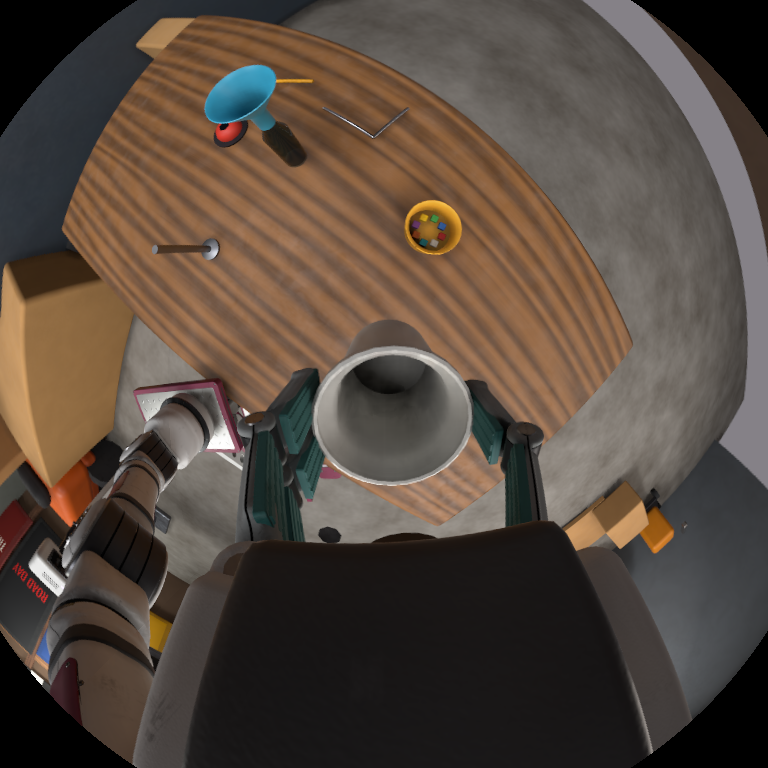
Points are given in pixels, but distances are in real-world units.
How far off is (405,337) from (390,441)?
6.2cm

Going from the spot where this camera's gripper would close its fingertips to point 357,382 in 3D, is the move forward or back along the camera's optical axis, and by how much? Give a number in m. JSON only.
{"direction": "forward", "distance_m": 0.075}

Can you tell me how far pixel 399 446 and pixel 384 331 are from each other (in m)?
0.068

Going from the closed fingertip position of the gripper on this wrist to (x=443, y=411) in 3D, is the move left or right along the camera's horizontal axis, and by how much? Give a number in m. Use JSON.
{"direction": "right", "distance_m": 0.028}

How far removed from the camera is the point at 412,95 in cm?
35.1

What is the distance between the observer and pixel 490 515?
6.839 ft

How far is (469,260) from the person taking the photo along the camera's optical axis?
20.22 inches

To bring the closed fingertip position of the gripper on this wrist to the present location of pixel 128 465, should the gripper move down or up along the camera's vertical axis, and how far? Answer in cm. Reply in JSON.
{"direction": "down", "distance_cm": 12.2}

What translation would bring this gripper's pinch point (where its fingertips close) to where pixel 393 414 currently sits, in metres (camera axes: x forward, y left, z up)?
(0.059, -0.002, -0.006)

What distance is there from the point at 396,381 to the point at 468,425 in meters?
0.097

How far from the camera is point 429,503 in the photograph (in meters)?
0.794

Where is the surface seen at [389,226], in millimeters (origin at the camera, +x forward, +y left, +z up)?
(485, -11, 313)

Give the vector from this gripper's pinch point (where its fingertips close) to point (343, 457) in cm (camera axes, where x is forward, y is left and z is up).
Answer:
(0.7, 2.6, -2.3)

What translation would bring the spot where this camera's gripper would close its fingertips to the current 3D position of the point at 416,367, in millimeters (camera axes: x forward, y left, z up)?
(77, -20, 28)

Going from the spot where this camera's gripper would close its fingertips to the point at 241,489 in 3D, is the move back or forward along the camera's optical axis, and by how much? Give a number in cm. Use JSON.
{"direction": "back", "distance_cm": 6.7}

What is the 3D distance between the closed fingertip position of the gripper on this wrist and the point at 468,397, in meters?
0.037

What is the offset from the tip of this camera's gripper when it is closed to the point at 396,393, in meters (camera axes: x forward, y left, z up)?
(0.086, -0.005, 0.008)

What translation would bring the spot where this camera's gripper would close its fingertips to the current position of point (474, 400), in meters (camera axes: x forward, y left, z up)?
(-0.011, -0.037, 0.008)

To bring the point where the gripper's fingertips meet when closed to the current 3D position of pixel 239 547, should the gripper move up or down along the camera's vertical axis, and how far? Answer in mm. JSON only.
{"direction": "down", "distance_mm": 17}

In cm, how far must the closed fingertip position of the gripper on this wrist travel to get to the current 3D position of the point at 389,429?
4.5
